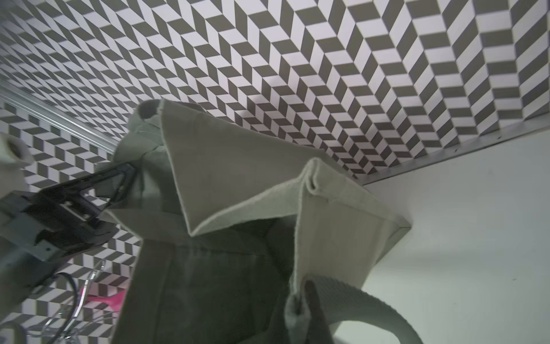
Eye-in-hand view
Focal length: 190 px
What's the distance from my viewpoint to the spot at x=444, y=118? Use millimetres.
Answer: around 316 millimeters
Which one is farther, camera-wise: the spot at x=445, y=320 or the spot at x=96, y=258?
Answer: the spot at x=96, y=258
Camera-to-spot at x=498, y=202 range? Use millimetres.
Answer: around 275 millimeters
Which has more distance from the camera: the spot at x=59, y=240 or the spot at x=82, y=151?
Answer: the spot at x=82, y=151
